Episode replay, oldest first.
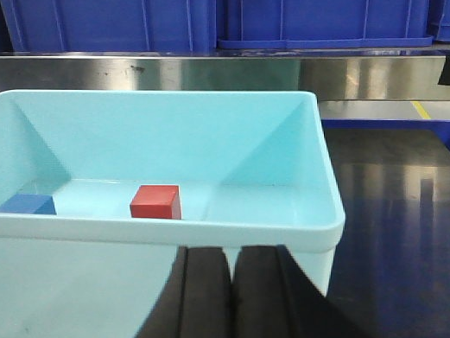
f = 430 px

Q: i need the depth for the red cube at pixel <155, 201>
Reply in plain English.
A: About 13 inches from the camera.
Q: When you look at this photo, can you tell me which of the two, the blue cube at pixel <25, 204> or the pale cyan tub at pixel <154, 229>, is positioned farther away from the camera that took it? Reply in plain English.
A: The blue cube is the more distant one.
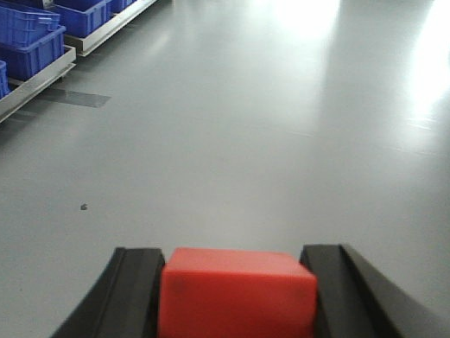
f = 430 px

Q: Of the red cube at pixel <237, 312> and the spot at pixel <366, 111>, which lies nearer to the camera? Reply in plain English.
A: The closer one is the red cube at pixel <237, 312>.
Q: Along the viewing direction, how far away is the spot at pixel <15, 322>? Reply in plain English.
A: 49 inches.
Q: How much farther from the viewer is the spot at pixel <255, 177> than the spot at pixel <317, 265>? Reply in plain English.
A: Estimated 65 inches.
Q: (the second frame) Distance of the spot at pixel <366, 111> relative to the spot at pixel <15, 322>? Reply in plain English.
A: About 68 inches apart.
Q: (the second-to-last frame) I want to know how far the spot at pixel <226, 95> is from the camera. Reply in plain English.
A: Roughly 16 inches from the viewpoint.
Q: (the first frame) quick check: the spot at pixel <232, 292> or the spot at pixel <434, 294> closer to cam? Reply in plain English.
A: The spot at pixel <232, 292>, I think.
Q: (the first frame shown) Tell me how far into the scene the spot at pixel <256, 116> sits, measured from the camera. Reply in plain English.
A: 17 inches from the camera.
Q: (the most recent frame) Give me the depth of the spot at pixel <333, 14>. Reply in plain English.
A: About 127 inches.
